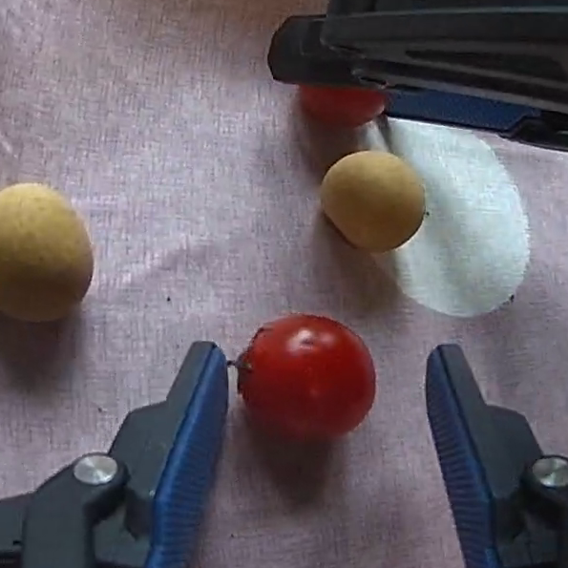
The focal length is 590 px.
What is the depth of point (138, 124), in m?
0.144
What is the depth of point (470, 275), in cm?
17.1
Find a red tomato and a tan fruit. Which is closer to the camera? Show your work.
Red tomato: at (305, 377), depth ~ 10.8 cm
Tan fruit: at (372, 200), depth ~ 14.4 cm
Comparison: 10.8 < 14.4
Closer: red tomato
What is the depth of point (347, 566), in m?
0.116
